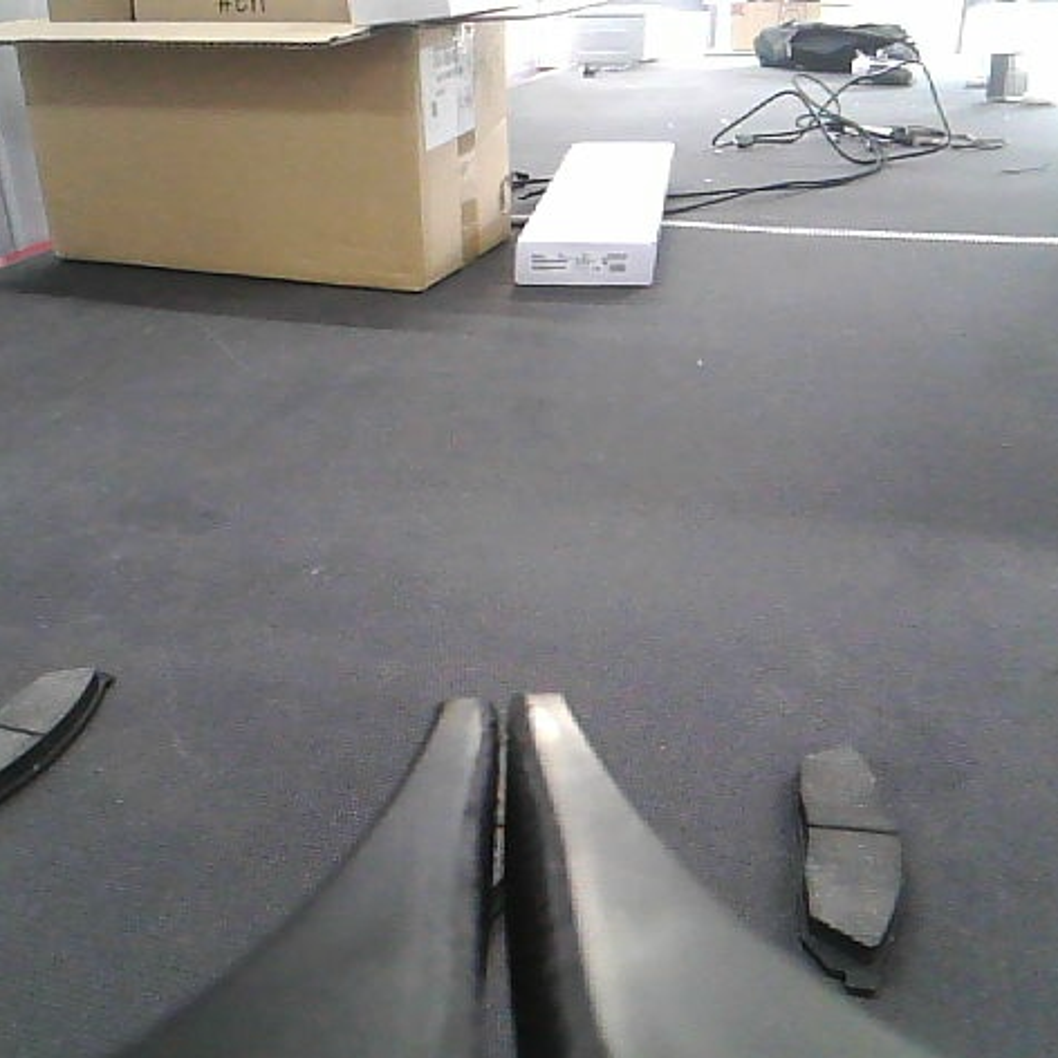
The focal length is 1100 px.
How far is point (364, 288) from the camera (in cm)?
112.9
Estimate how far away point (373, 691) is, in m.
0.514
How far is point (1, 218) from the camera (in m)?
1.329
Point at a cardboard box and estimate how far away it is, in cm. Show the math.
Location: (299, 151)
Endpoints: (37, 152), (508, 158)
Span in pixels = √((508 - 37)² + (158 - 152)²) = 471 px
Real span ≈ 50.4 cm
Distance = focal length × real span / span in pixels = 1100 × 50.4 / 471 = 117.7 cm
